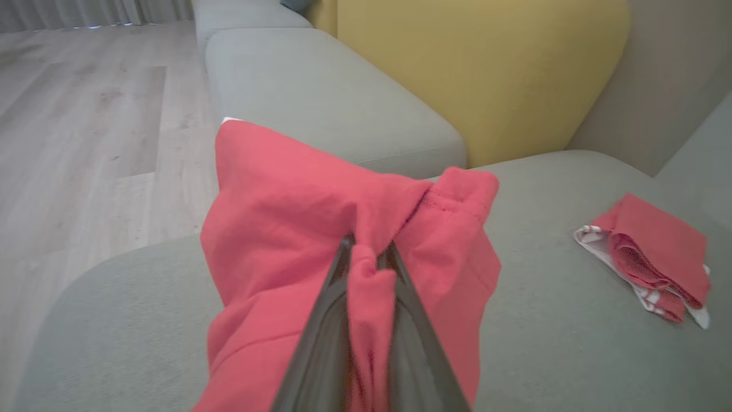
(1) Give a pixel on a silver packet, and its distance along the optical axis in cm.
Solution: I don't see any silver packet in this image.
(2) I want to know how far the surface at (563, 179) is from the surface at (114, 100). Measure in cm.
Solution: Roughly 193.8 cm in a straight line.
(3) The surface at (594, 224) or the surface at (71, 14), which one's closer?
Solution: That's the surface at (594, 224).
